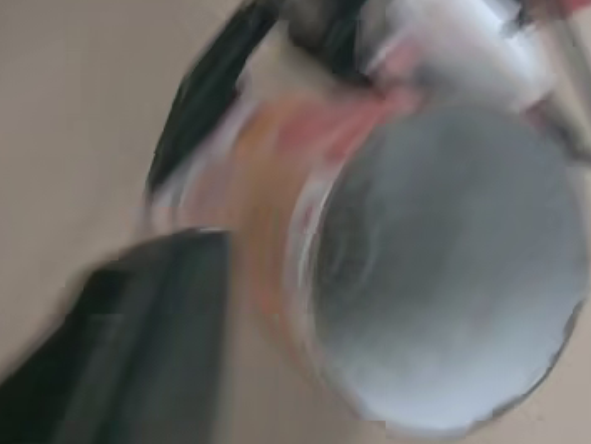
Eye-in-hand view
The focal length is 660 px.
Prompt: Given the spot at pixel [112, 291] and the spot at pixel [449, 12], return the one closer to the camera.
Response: spot at pixel [112, 291]

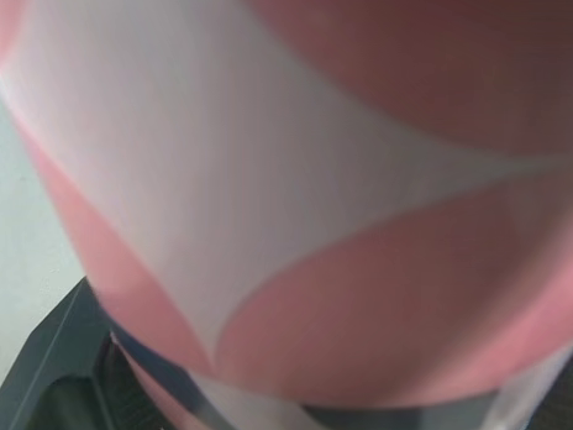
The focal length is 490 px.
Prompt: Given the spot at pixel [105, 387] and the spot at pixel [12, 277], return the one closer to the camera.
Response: spot at pixel [105, 387]

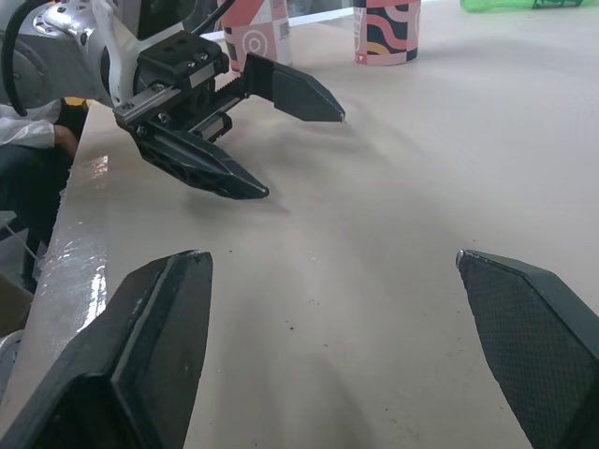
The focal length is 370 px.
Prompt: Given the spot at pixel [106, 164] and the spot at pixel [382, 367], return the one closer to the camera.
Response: spot at pixel [382, 367]

